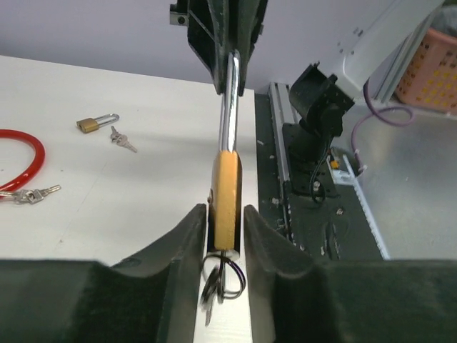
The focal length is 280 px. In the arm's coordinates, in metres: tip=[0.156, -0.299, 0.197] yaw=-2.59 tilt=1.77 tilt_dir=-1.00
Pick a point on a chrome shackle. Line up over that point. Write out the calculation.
Chrome shackle: pixel (232, 100)
Going straight down, the gripper lands at: (223, 210)
Offset right in the picture ≈ 0.001 m
Offset up in the picture ≈ 0.051 m
Picture right, in the arm's axes = (cos(yaw), sin(yaw)) = (cos(-2.59), sin(-2.59)) = (-0.852, -0.524)
Picture up, in the arm's axes = (-sin(yaw), cos(yaw)) = (0.524, -0.852)
Move = offset right · picture right + offset up · picture up = 0.001 · (-0.852, -0.524) + 0.051 · (0.524, -0.852) = (0.026, -0.044) m
Goal = tip + move = (0.156, -0.299) + (0.026, -0.044) = (0.182, -0.343) m
Length of the move = √(0.026² + (-0.044)²) = 0.051 m
Lined up to begin with (within 0.02 m)? 0.051 ≥ 0.02, so no
